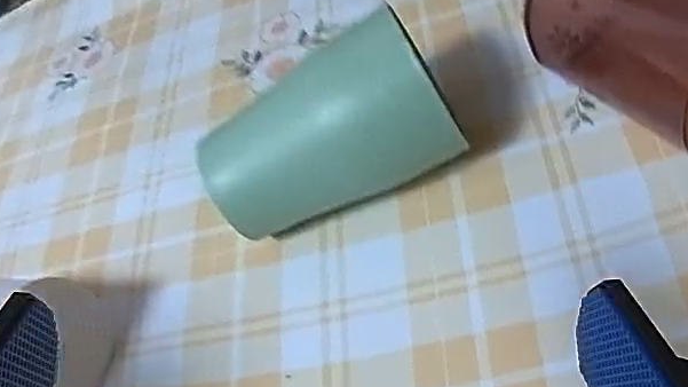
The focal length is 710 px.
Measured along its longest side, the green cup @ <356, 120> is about 11 cm.
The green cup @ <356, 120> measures 6 cm across.
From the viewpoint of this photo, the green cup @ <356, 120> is 28 cm away.
